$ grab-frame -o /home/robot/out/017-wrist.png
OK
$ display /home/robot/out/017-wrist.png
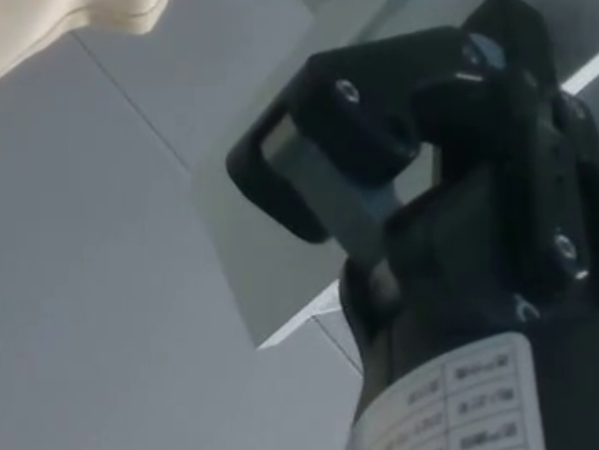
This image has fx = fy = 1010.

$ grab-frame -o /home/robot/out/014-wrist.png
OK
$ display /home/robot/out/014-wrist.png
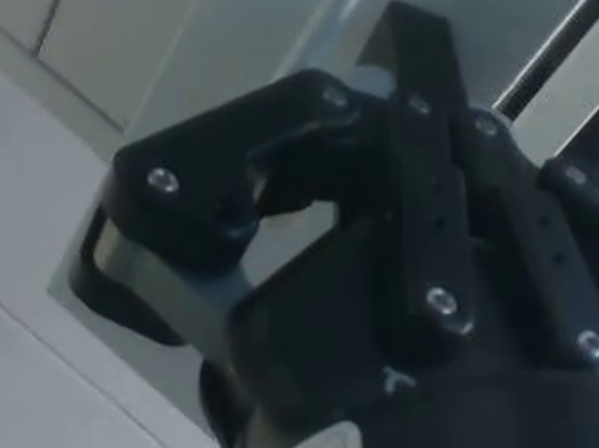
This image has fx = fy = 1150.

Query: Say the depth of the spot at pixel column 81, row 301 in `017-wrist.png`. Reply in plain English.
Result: Roughly 1.27 meters from the viewpoint.
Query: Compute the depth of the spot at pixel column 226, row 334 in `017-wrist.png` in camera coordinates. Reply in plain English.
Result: I'd say 1.28 meters.
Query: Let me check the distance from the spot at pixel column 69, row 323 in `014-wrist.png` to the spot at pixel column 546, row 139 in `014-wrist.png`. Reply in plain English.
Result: roughly 0.95 meters
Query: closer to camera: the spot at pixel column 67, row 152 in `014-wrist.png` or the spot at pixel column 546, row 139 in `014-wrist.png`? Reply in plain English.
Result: The closer one is the spot at pixel column 546, row 139 in `014-wrist.png`.
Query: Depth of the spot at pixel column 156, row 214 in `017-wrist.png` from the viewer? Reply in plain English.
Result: The spot at pixel column 156, row 214 in `017-wrist.png` sits about 1.30 meters away.
